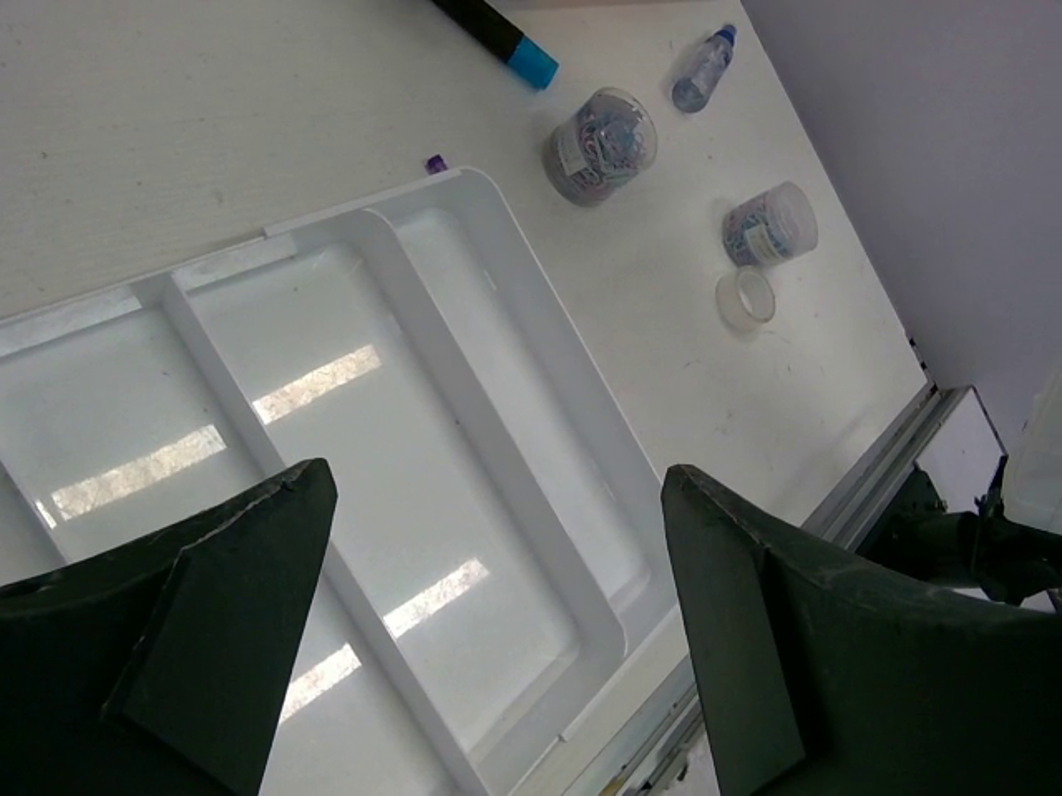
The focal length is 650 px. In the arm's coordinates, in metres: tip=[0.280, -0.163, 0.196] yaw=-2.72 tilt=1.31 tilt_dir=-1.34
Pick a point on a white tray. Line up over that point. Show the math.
White tray: at (389, 339)
Where the gripper would land: (284, 559)
Error right in the image ≈ 0.038 m
Error up in the image ≈ 0.117 m
Image right, in the arm's axes = (cos(yaw), sin(yaw)) = (cos(-2.72), sin(-2.72)) = (-0.912, -0.409)
Image up, in the arm's axes = (-sin(yaw), cos(yaw)) = (0.409, -0.912)
Move = error right × image right + error up × image up = 0.038 × (-0.912, -0.409) + 0.117 × (0.409, -0.912) = (0.013, -0.122) m
Target = tip + move = (0.280, -0.163) + (0.013, -0.122) = (0.293, -0.285) m
Distance to move = √(0.013² + (-0.122)²) = 0.123 m
Lined up to begin with (within 0.02 m)? 0.123 ≥ 0.02, so no
